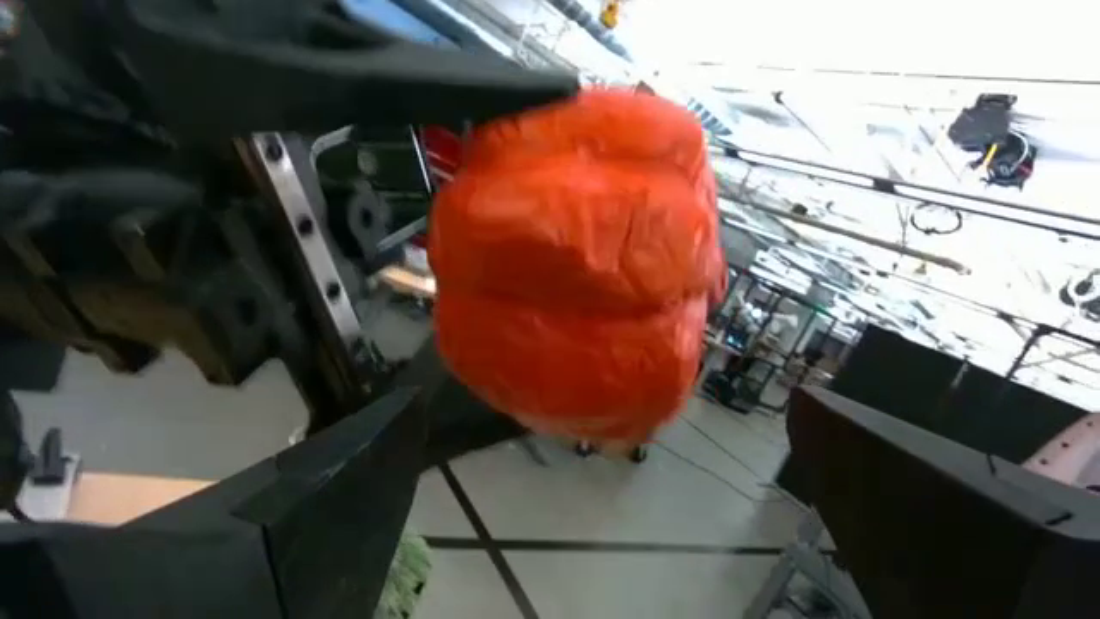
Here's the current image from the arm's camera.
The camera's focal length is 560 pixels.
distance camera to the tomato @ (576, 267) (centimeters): 10.4
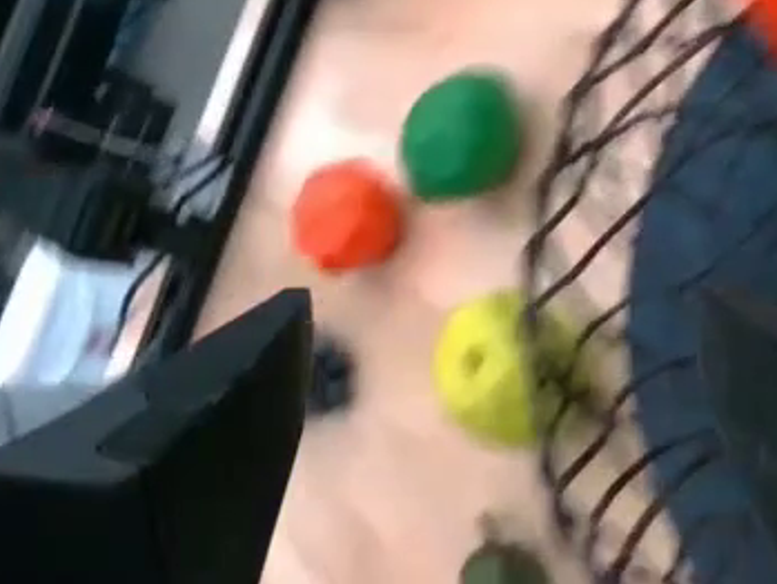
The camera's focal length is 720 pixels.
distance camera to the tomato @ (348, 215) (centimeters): 47.0
